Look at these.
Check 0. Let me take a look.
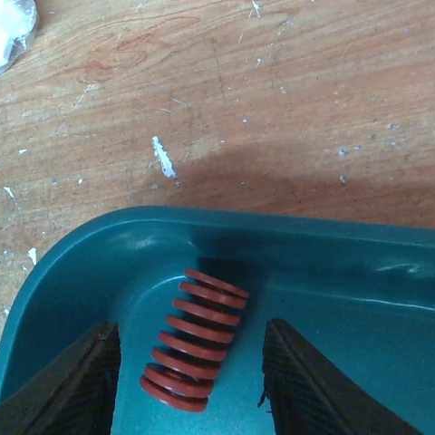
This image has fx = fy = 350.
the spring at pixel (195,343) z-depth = 13.7 cm
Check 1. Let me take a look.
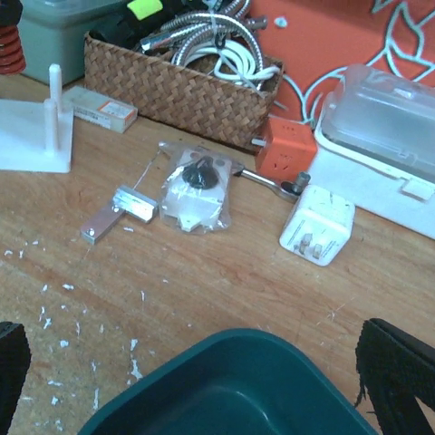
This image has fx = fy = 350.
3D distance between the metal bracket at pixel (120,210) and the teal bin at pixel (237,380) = 19.3 cm
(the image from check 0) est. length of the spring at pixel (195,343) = 5.1 cm
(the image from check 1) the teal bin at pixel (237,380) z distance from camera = 25.5 cm
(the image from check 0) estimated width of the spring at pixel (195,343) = 2.5 cm
